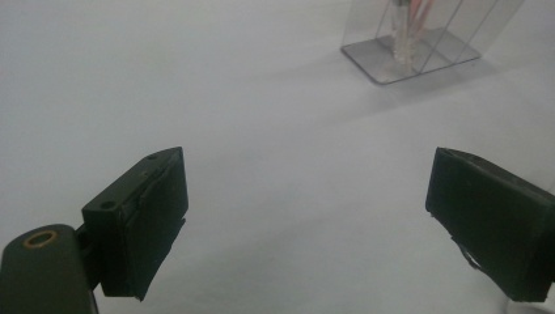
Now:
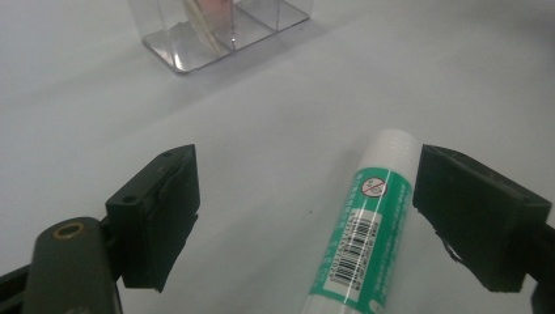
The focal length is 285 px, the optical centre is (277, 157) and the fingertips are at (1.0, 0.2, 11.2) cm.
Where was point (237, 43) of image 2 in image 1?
[423, 67]
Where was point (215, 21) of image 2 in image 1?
[415, 44]
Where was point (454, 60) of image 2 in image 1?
out of view
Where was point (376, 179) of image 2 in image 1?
out of view
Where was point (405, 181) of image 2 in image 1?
out of view
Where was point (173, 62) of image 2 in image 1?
[369, 72]
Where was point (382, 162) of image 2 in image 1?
out of view
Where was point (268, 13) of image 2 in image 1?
[448, 47]
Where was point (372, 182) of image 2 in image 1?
out of view
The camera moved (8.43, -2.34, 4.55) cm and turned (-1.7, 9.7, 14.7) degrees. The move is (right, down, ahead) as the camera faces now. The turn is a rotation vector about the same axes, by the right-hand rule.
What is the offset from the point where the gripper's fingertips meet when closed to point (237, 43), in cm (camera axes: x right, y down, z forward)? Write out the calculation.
In image 1: (423, 67)
Lens distortion: small
With the camera's turn undone = (423, 67) rotated by (1.7, -9.7, -14.7) degrees = (342, 37)
Disparity in x = 342 − 237 = 105 px
Pixels from centre = 342 − 277 = 65 px
Depth = (focal length × move right − pixels from centre × move ahead) / disparity = (285 × 8.43 − 65 × 4.55) / 105 = (2402.55 − 295.75) / 105 = 2106.8 / 105 = 20.1 cm
Right of the camera = (x − centre x) × depth / focal length = (237 − 277) × 20.1 / 285 = -2.8 cm
Down from the camera = (y − centre y) × depth / focal length = (43 − 157) × 20.1 / 285 = -8.0 cm
Offset = (right, down, depth) − fingertips = (-2.8, -8.0, 20.1) − (1.0, 0.2, 11.2) = (-3.8, -8.2, 8.9) cm
If I closed now, would that point be between the fingertips? no
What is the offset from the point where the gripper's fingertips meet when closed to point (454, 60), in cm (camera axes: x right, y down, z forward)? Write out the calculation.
In image 1: out of view, so can't triangulate
Depth ≈ 21.6 cm
Right of the camera ≈ 13.6 cm
Down from the camera ≈ -7.4 cm
Offset = (right, down, depth) − fingertips = (13.6, -7.4, 21.6) − (1.0, 0.2, 11.2) = (12.6, -7.6, 10.4) cm
If I closed now, would that point be between the fingertips? no
